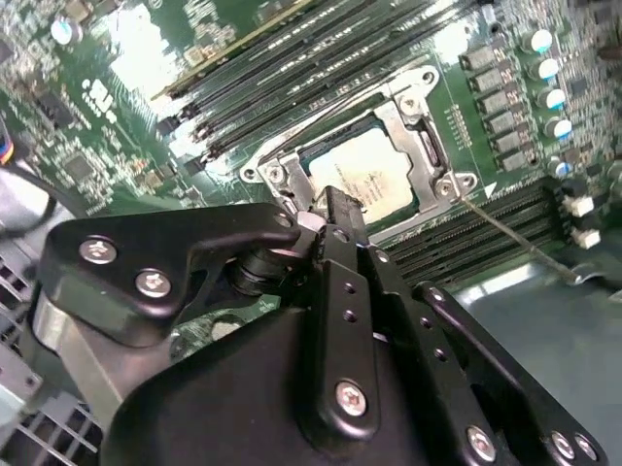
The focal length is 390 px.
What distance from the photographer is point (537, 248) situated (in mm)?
212

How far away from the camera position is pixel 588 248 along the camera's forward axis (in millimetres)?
207

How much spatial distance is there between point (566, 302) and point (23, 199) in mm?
296

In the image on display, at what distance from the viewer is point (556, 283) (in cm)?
20.3

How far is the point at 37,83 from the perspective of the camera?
0.17 m

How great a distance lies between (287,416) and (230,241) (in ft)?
0.15

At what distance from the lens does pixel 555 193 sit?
18.4 cm

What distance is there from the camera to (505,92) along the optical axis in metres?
0.17

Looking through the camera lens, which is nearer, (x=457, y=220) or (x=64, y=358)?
(x=64, y=358)

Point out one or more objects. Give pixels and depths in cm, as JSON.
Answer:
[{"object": "cpu", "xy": [363, 180], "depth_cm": 18.8}]

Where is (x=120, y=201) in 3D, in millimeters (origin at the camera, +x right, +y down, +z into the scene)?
(-100, -16, 203)

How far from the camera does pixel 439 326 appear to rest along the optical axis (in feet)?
0.32

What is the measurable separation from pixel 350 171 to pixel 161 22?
105mm

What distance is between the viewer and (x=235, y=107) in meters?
0.18

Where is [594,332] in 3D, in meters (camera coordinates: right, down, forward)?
(0.129, 0.046, 0.172)

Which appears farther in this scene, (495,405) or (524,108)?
(524,108)

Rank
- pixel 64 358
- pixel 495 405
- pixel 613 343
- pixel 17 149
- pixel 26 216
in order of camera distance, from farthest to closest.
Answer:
pixel 26 216 > pixel 17 149 > pixel 613 343 > pixel 495 405 > pixel 64 358

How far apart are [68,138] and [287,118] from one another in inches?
4.27
